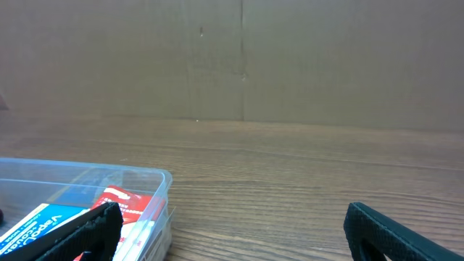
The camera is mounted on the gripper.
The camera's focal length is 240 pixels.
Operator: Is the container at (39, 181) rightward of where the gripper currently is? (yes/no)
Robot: No.
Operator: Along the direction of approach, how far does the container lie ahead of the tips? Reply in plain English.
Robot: Looks like 18.6 cm.
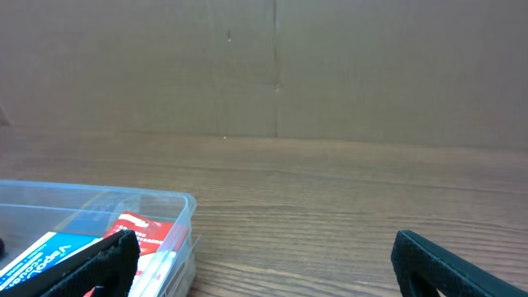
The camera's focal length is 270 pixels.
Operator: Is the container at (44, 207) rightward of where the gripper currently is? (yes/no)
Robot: No.
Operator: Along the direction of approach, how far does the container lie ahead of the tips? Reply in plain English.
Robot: Looks like 18.5 cm.
